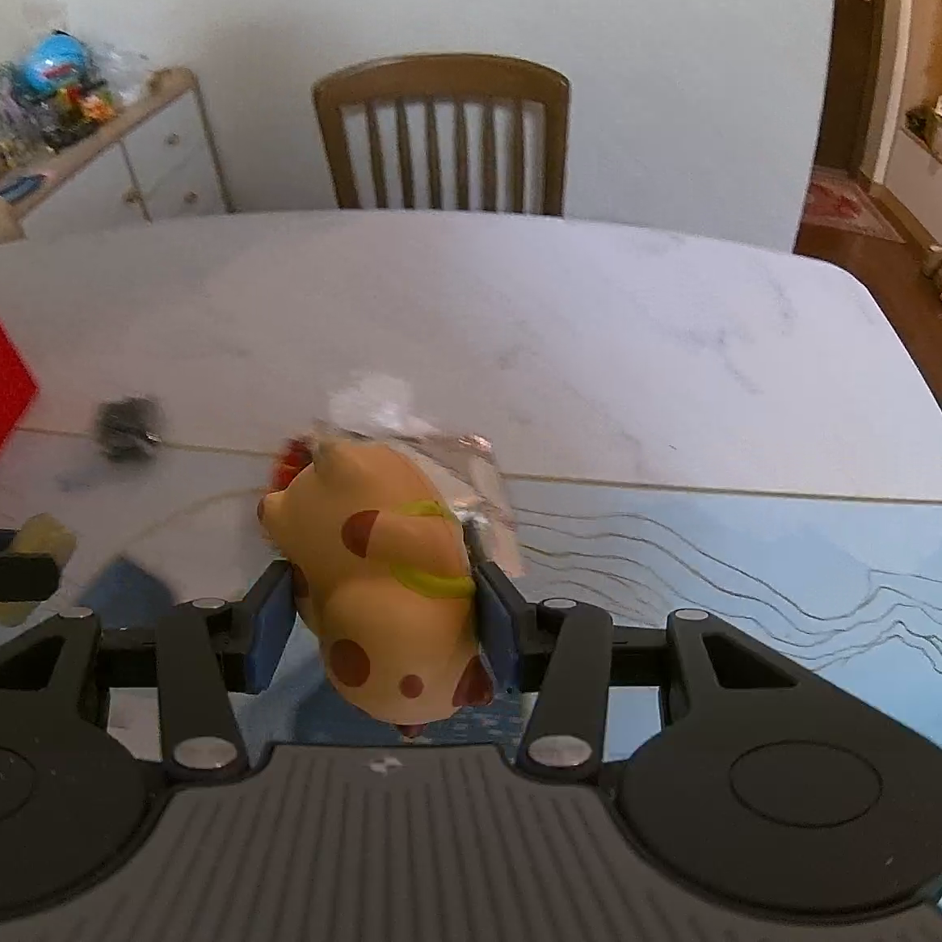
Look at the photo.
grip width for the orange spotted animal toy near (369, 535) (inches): 1.5
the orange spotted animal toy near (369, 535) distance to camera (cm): 12.4
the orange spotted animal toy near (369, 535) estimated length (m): 0.067
